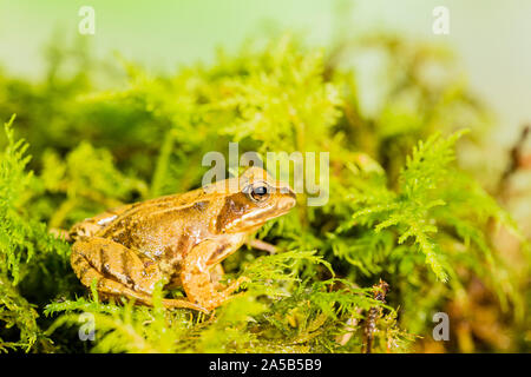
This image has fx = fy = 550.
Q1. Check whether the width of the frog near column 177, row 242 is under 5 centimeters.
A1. Yes

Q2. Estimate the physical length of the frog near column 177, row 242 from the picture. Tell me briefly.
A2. Roughly 5.4 centimeters at its longest.

